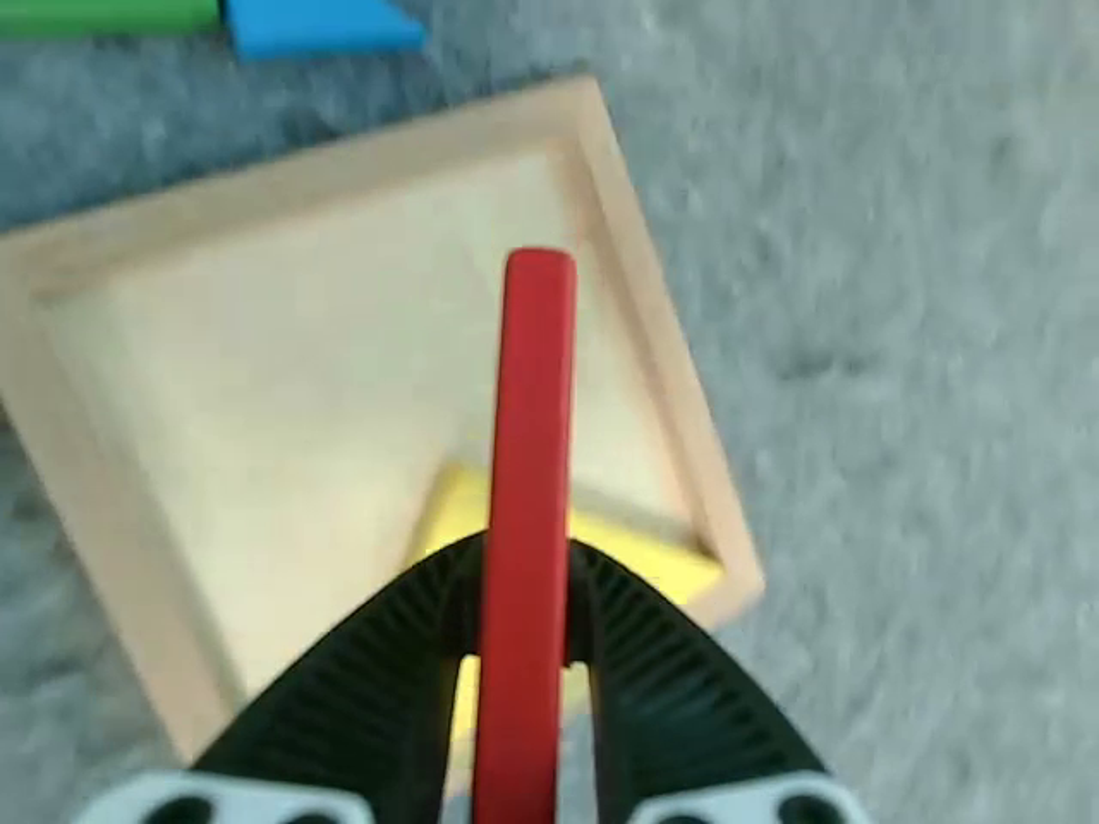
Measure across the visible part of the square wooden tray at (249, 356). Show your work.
Physical size ≈ 12.1 cm
Opposite edges: (59, 513), (683, 338)
Size in pixels = √((683 - 59)² + (513 - 338)²) = 648 px
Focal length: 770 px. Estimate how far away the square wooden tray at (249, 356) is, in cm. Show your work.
Depth = focal length × physical size / size in pixels = 770 × 12.1 / 648 = 14.4 cm
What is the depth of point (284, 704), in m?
0.085
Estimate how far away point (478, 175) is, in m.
0.153
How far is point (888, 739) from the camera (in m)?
0.210
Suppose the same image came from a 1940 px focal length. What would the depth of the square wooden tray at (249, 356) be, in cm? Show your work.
Depth = focal length × physical size / size in pixels = 1940 × 12.1 / 648 = 36.2 cm
